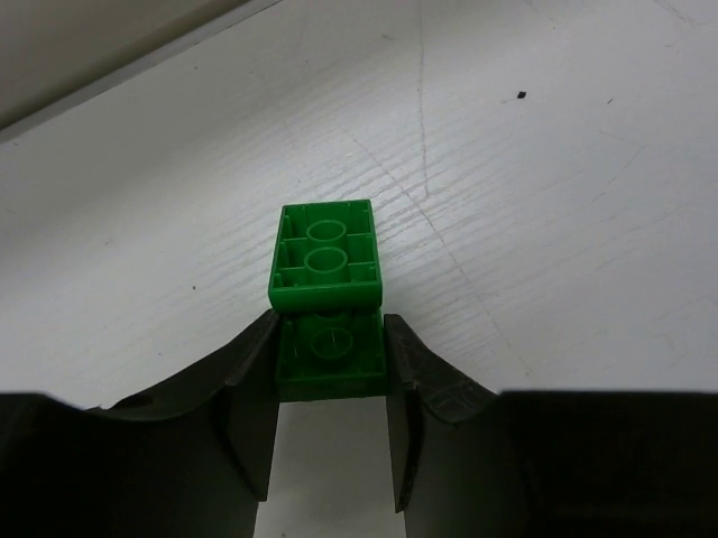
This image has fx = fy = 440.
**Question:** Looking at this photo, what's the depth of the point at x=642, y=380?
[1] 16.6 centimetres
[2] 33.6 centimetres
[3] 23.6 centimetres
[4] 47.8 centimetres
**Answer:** [1] 16.6 centimetres

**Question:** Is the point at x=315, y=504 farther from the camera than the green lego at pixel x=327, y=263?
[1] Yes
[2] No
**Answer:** [1] Yes

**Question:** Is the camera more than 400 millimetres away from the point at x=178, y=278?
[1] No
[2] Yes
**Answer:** [1] No

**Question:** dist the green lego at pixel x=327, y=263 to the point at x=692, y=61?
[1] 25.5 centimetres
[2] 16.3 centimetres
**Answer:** [2] 16.3 centimetres

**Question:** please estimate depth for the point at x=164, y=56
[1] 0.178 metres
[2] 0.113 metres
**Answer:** [1] 0.178 metres

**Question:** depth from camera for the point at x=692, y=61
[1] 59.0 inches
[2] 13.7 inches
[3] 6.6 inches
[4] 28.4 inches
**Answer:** [3] 6.6 inches

